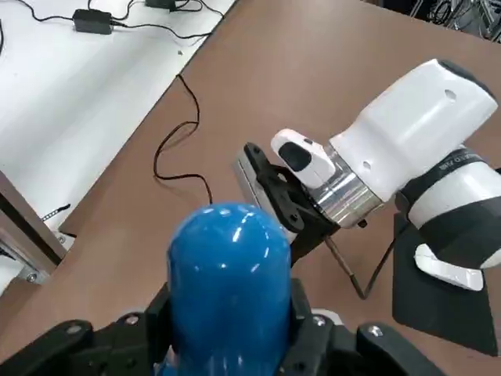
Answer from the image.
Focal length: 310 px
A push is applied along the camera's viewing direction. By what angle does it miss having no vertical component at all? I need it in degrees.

53°

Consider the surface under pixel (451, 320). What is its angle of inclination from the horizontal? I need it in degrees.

1°

